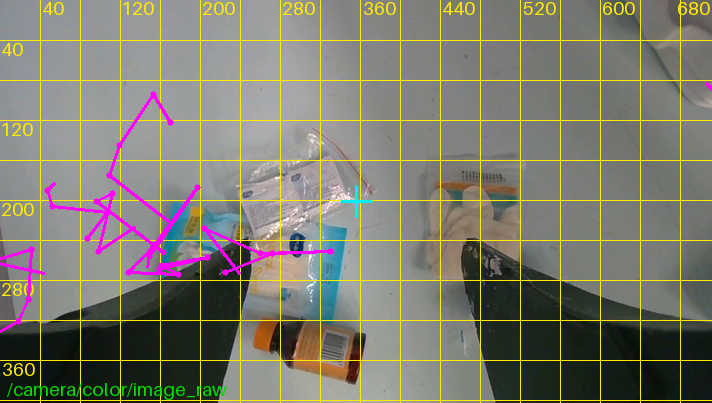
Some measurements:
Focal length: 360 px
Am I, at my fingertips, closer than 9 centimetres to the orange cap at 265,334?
No
